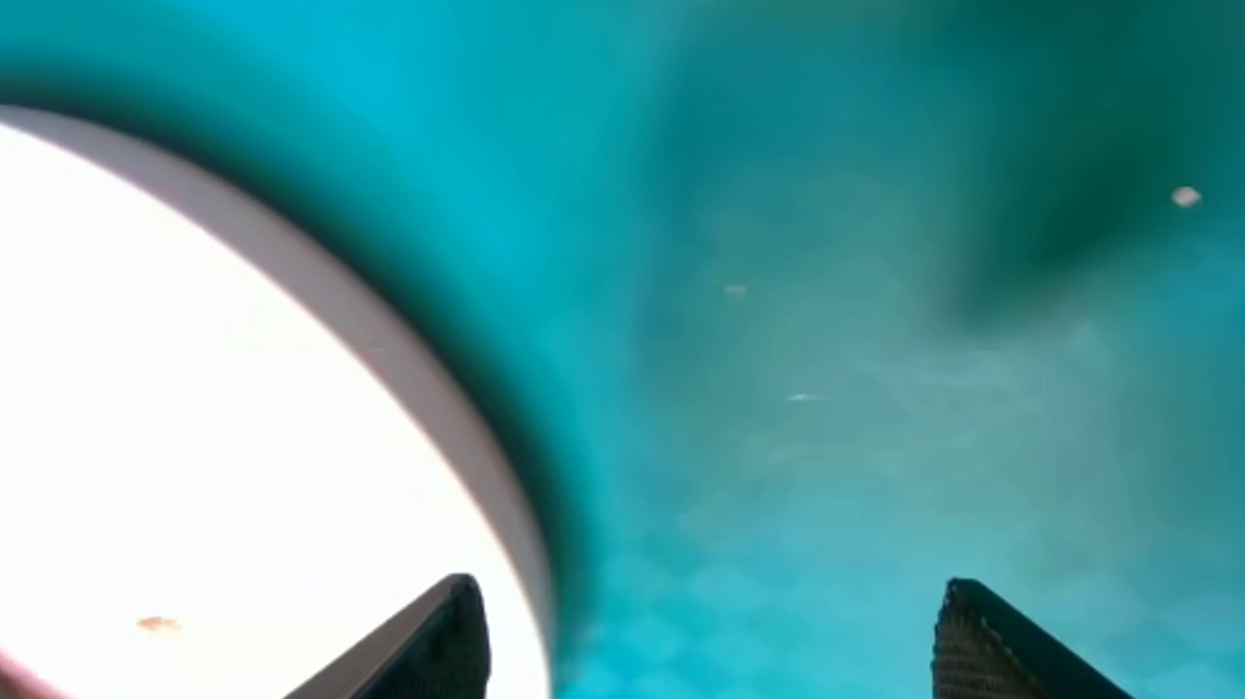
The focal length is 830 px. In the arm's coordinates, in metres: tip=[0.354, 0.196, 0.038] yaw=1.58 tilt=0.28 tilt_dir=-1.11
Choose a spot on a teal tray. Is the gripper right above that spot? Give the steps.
Teal tray: pixel (1187, 193)
Spot straight below the gripper: (776, 407)
Offset right in the image ≈ 0.048 m
Offset up in the image ≈ 0.041 m
Image right, in the arm's axes = (cos(yaw), sin(yaw)) = (cos(1.58), sin(1.58)) = (-0.009, 1.000)
Image up, in the arm's axes = (-sin(yaw), cos(yaw)) = (-1.000, -0.009)
Move = offset right × image right + offset up × image up = 0.048 × (-0.009, 1.000) + 0.041 × (-1.000, -0.009) = (-0.041, 0.048) m
New position = tip + move = (0.354, 0.196) + (-0.041, 0.048) = (0.313, 0.244) m
Length of the move = √((-0.041)² + 0.048²) = 0.063 m
Lined up (within 0.02 m)? 0.063 ≥ 0.02, so no
